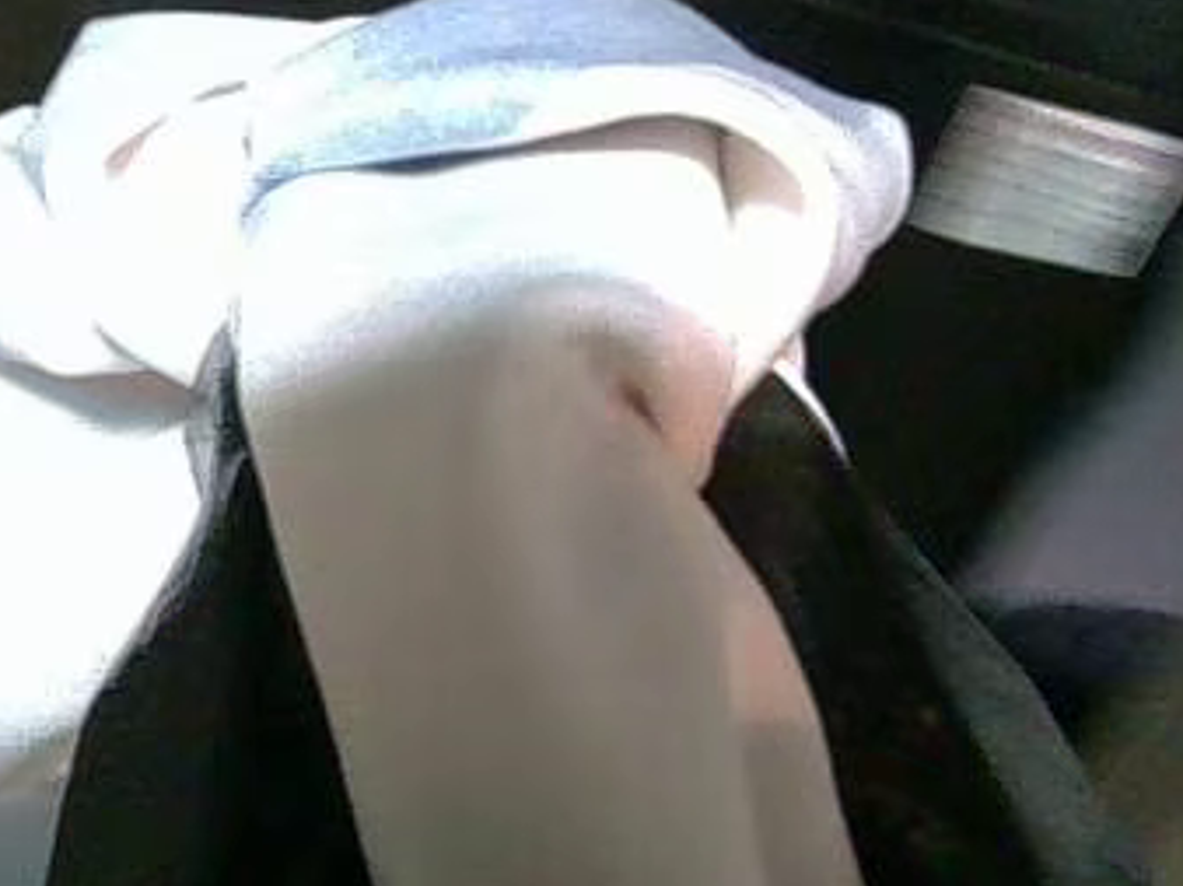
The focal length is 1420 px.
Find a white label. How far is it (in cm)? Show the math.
Position in the image: (1030, 180)
Edge pixels: (1038, 260), (1077, 115)
Apparent size = √((1077 - 1038)² + (260 - 115)²) = 150 px
Actual size ≈ 4.6 cm
Depth = focal length · actual size / apparent size = 1420 · 4.6 / 150 = 43.5 cm
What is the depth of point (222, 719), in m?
0.060
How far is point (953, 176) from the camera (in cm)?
42.0
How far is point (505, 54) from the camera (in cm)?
7.5
